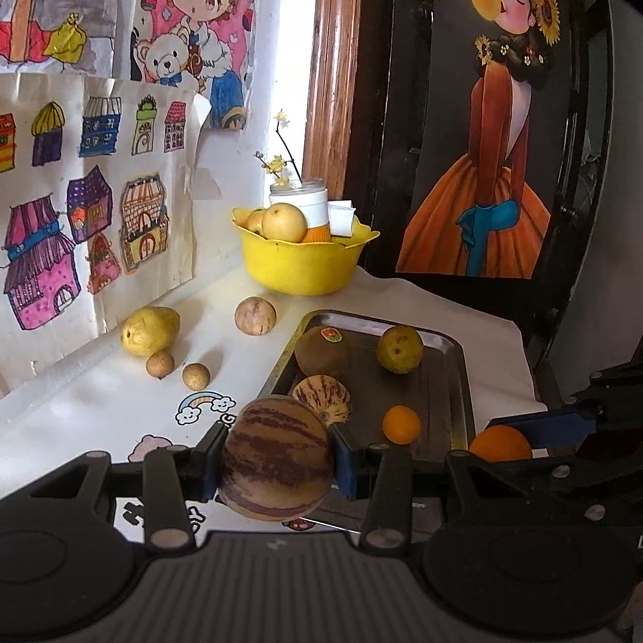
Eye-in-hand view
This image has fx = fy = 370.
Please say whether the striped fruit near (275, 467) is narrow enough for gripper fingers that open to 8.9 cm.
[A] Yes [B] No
A
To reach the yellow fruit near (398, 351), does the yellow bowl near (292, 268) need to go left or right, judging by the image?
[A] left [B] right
B
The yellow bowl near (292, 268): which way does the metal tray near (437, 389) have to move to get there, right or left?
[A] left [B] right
A
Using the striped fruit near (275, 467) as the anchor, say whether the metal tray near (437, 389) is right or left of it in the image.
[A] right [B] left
A
